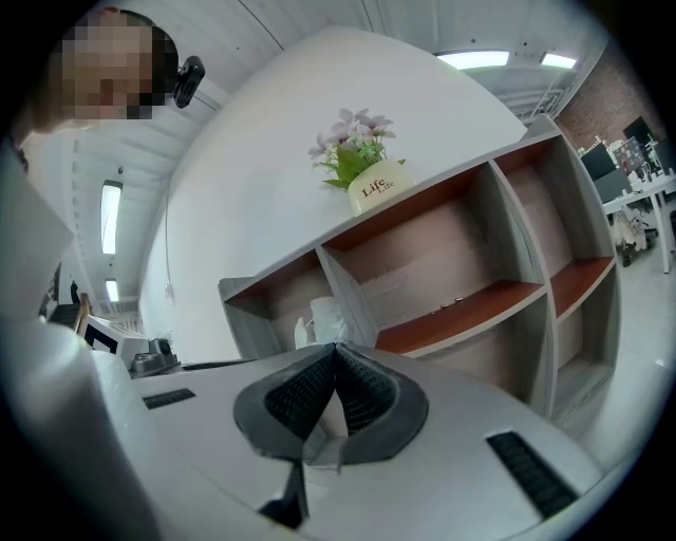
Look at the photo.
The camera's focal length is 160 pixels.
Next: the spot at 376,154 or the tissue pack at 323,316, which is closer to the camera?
the spot at 376,154
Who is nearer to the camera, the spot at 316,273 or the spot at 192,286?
the spot at 316,273
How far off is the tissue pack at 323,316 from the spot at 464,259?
318 mm
